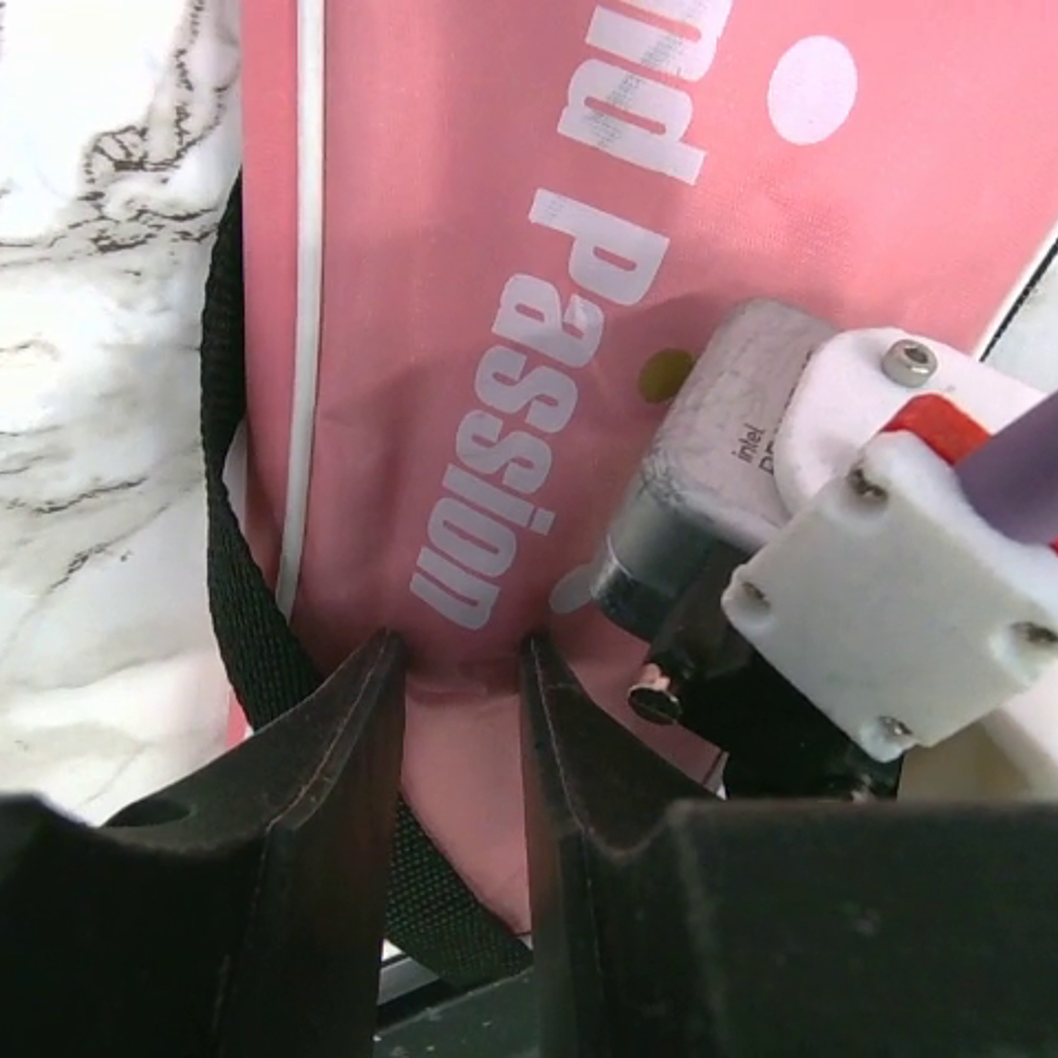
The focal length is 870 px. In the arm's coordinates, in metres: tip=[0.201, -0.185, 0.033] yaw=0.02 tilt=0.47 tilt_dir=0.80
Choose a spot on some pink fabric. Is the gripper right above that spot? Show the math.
Pink fabric: at (867, 164)
Where the gripper would land: (460, 648)
Error right in the image ≈ 0.055 m
Error up in the image ≈ 0.077 m
Image right, in the arm's axes = (cos(yaw), sin(yaw)) = (cos(0.02), sin(0.02)) = (1.000, 0.020)
Image up, in the arm's axes = (-sin(yaw), cos(yaw)) = (-0.020, 1.000)
Move = error right × image right + error up × image up = 0.055 × (1.000, 0.020) + 0.077 × (-0.020, 1.000) = (0.053, 0.078) m
Goal = tip + move = (0.201, -0.185) + (0.053, 0.078) = (0.254, -0.107) m
Length of the move = √(0.053² + 0.078²) = 0.094 m
Lined up (within 0.02 m)? 0.094 ≥ 0.02, so no
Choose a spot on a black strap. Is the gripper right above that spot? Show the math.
Black strap: at (439, 924)
Where the gripper would land: (460, 648)
Error right in the image ≈ -0.009 m
Error up in the image ≈ -0.061 m
Image right, in the arm's axes = (cos(yaw), sin(yaw)) = (cos(0.02), sin(0.02)) = (1.000, 0.020)
Image up, in the arm's axes = (-sin(yaw), cos(yaw)) = (-0.020, 1.000)
Move = error right × image right + error up × image up = -0.009 × (1.000, 0.020) + (-0.061) × (-0.020, 1.000) = (-0.008, -0.061) m
Goal = tip + move = (0.201, -0.185) + (-0.008, -0.061) = (0.193, -0.246) m
Length of the move = √((-0.008)² + (-0.061)²) = 0.062 m
Lined up (within 0.02 m)? 0.062 ≥ 0.02, so no
